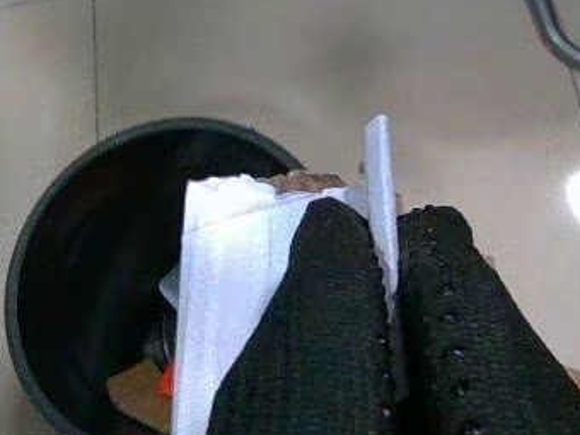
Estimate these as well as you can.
<question>Of the spot at pixel (140, 28) and the spot at pixel (243, 130), which is a longer way from the camera?</question>
<answer>the spot at pixel (140, 28)</answer>
<question>Could you tell me how far apart the spot at pixel (256, 19) and the spot at pixel (541, 81) really are?</question>
<answer>33.7 centimeters</answer>
<question>From the camera's point of view, is the spot at pixel (413, 367) or the spot at pixel (128, 156) farther away?</question>
<answer>the spot at pixel (128, 156)</answer>
